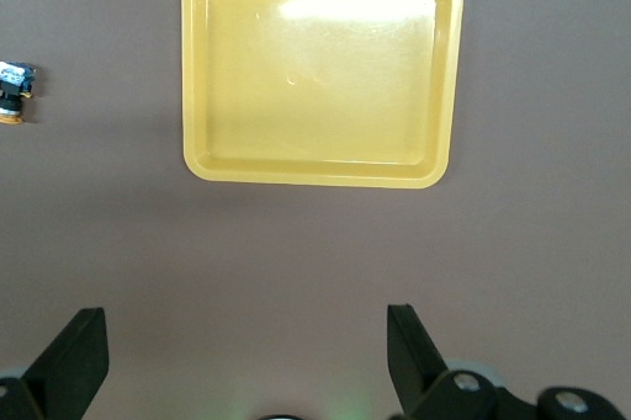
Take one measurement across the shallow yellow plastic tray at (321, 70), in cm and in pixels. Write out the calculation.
True size ≈ 33.0 cm
Opposite edges: (184, 73), (455, 80)
Size in pixels = √((455 − 184)² + (80 − 73)²) = 271 px
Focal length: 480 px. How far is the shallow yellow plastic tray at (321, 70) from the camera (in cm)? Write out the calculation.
Distance from the camera = focal length × true size / size in pixels = 480 × 33.0 / 271 = 58.5 cm
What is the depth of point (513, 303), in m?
0.646
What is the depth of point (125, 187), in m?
0.650
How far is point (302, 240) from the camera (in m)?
0.647
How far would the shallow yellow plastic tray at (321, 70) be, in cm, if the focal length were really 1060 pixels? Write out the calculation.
Distance from the camera = focal length × true size / size in pixels = 1060 × 33.0 / 271 = 129.1 cm
